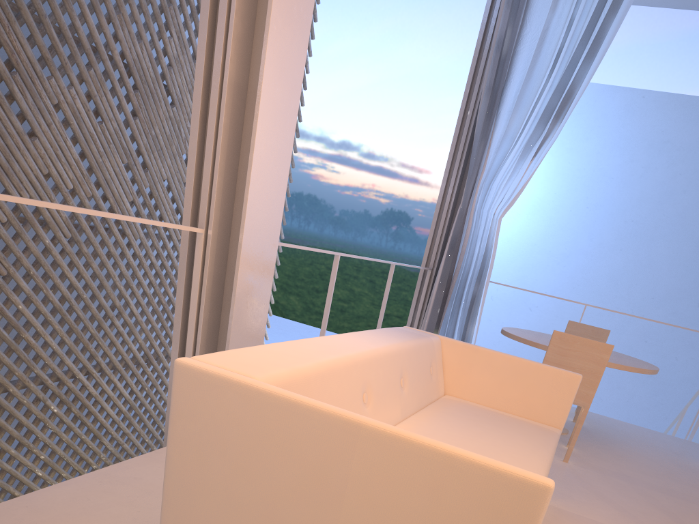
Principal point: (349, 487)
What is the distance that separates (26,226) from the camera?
2561mm

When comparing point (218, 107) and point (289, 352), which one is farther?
point (218, 107)

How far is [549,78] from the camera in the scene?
2.43 meters

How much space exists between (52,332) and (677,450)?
3086mm

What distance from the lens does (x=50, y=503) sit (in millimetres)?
1003

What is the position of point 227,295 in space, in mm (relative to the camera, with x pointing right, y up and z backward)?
(-286, 451, -1319)

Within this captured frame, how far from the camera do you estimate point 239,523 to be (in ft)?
2.51

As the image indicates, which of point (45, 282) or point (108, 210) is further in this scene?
point (108, 210)

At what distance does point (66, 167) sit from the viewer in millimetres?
2594

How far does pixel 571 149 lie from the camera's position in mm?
7635

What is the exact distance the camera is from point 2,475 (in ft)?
9.42

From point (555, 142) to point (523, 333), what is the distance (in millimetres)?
7121

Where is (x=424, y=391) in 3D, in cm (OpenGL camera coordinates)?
(19, 24, -139)

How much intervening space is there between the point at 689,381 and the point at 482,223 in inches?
261

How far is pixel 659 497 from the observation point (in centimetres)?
181

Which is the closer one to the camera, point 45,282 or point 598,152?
point 45,282

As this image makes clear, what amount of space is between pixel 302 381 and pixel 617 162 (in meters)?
8.67

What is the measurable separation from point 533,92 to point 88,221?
222 cm

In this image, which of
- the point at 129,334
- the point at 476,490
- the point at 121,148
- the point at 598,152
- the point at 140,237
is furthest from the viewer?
the point at 598,152

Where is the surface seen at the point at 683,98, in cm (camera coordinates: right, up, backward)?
(418, 487, -703)

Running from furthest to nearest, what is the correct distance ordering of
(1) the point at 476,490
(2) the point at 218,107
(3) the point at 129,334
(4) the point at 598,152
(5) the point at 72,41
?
(4) the point at 598,152, (3) the point at 129,334, (5) the point at 72,41, (2) the point at 218,107, (1) the point at 476,490

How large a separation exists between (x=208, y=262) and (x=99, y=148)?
211 centimetres

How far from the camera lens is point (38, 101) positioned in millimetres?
2359
